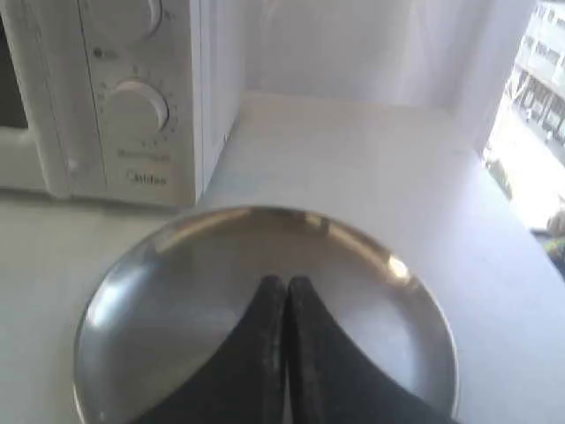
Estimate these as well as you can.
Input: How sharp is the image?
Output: Soft and somewhat blurry
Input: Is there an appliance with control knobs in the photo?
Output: Yes, an appliance with knobs is at the upper left.
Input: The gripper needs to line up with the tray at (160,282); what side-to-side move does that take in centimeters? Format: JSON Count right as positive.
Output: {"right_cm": -9.2}
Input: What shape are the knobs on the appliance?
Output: The knobs are round.
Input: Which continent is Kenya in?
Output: Kenya is in Africa.
